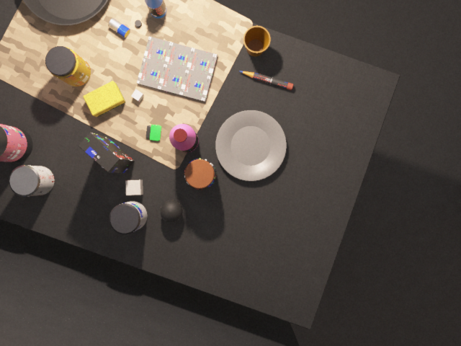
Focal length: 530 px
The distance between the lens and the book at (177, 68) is 4.5 ft.
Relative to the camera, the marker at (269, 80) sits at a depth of 4.4 ft.
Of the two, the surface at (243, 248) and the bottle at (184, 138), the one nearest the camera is the bottle at (184, 138).
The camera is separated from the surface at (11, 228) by 5.4 ft.
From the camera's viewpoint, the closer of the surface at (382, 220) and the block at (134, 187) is the block at (134, 187).
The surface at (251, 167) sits 4.5 ft from the camera.
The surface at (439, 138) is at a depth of 6.7 ft.
